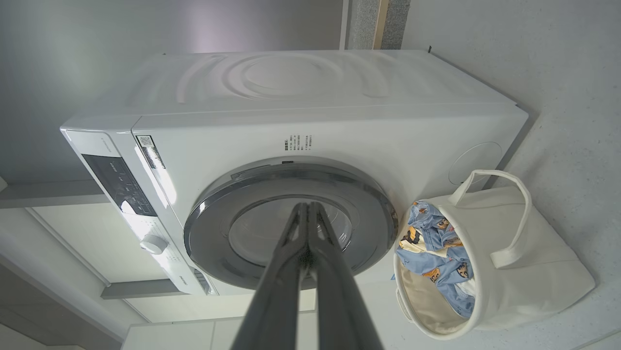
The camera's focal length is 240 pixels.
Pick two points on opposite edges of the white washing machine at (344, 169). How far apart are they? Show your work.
Real size ≈ 81.6 cm
Edge pixels: (94, 177), (496, 165)
Size in the image = √((496 - 94)² + (177 - 165)²) = 402 px
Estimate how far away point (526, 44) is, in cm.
45.7
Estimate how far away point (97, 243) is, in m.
1.444
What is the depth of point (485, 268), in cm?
34.8
